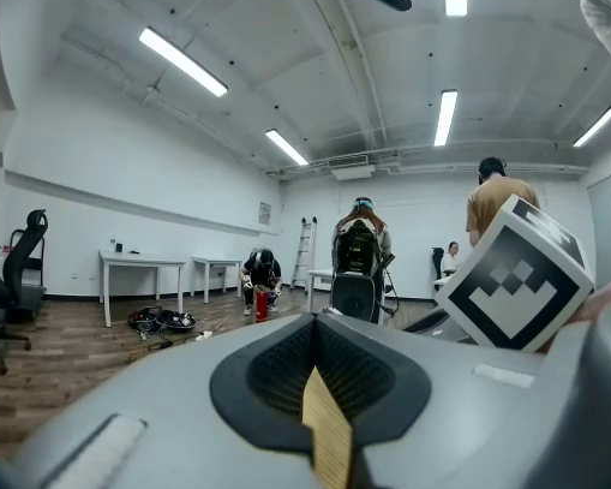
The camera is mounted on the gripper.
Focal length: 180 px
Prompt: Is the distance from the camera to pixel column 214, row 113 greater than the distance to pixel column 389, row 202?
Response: No.

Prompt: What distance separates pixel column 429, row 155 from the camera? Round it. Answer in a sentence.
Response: I'd say 23 feet.

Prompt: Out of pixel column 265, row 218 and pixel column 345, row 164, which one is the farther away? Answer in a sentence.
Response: Pixel column 265, row 218 is deeper.

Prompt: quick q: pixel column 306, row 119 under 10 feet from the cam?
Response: No.

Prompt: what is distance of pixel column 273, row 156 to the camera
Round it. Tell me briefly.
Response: Roughly 28 feet.

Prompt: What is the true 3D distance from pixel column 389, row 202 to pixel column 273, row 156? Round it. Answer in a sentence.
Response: The distance is about 20 feet.

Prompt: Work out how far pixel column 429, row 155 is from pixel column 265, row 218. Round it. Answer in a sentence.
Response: The distance is about 29 feet.

